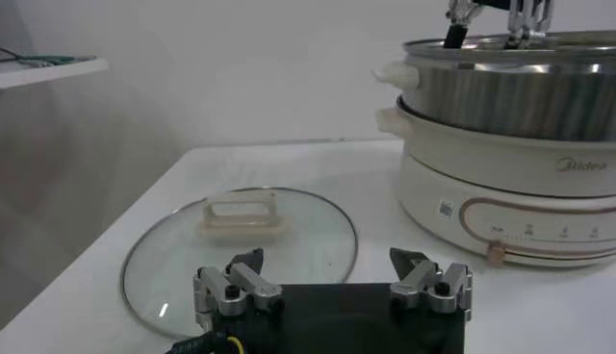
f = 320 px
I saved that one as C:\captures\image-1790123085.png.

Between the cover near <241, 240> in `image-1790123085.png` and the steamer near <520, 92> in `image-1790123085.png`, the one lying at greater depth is the cover.
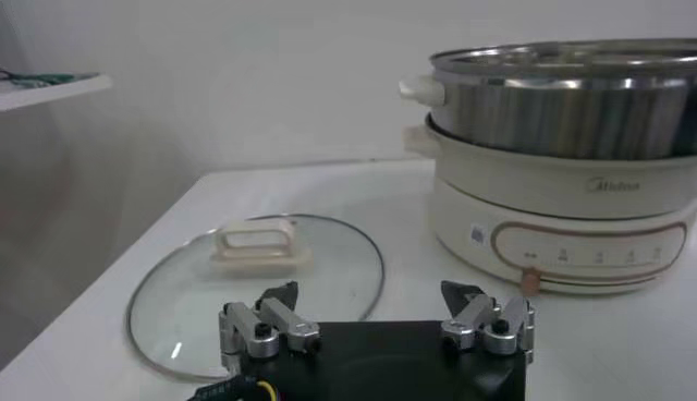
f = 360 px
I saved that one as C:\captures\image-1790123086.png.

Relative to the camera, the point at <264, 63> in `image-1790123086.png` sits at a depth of 67.2 centimetres.
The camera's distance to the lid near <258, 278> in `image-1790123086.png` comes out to 41.6 centimetres.
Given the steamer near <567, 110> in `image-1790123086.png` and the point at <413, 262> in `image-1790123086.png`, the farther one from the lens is the point at <413, 262> in `image-1790123086.png`.
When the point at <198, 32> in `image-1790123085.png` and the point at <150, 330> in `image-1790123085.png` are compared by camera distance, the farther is the point at <198, 32> in `image-1790123085.png`.
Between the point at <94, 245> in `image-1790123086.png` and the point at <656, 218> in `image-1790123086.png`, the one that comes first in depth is the point at <656, 218> in `image-1790123086.png`.
